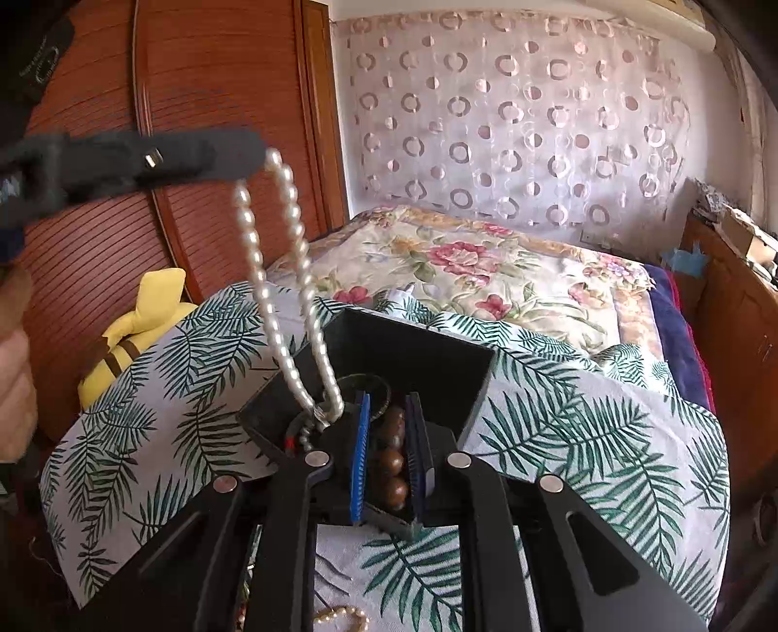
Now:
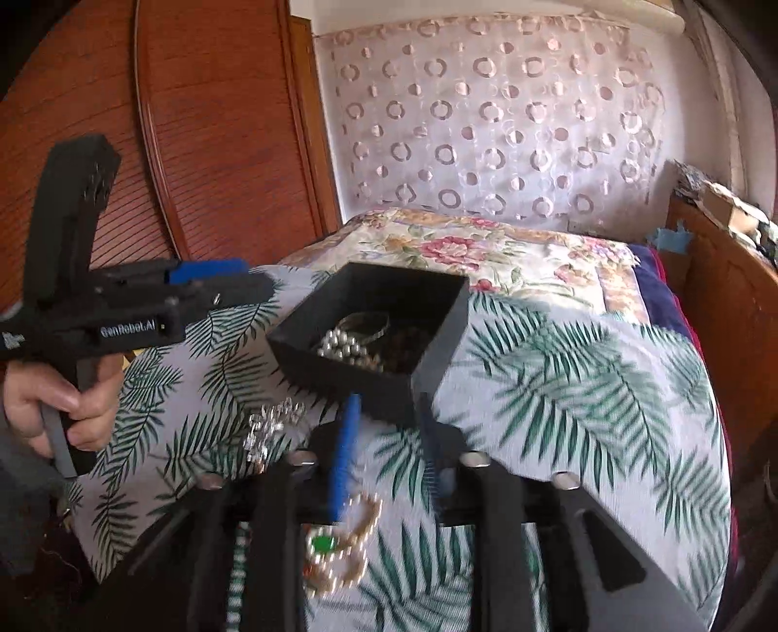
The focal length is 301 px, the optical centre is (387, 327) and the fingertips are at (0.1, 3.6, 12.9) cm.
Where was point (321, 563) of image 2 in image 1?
out of view
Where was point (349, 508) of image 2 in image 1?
[333, 619]
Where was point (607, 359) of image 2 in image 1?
[635, 449]
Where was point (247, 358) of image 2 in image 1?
[224, 412]
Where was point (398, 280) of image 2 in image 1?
[408, 340]
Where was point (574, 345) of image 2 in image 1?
[601, 430]
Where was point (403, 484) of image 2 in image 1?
[393, 600]
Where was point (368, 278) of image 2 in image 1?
[369, 331]
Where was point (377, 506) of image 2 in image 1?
[364, 620]
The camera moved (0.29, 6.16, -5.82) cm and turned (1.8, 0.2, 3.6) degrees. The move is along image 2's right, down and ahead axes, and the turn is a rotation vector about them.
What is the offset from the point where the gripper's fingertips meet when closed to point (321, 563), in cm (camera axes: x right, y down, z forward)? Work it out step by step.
Same point in image 1: out of view, so can't triangulate
Depth ≈ 12.7 cm
Right of the camera ≈ -3.8 cm
Down from the camera ≈ 13.2 cm
From the fingertips = (right, down, depth) − fingertips = (-3.8, 13.2, 12.7) − (0.1, 3.6, 12.9) = (-3.9, 9.6, -0.2) cm
If I closed now, would that point be between the fingertips? no
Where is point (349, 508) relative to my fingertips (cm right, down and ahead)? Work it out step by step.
Same point in image 1: (333, 619)
Lens distortion: too large to triangulate
Depth ≈ 16.3 cm
Right of the camera ≈ -2.4 cm
Down from the camera ≈ 11.4 cm
From the fingertips = (right, down, depth) − fingertips = (-2.4, 11.4, 16.3) − (0.1, 3.6, 12.9) = (-2.5, 7.8, 3.4) cm
If I closed now, would that point be between the fingertips? no
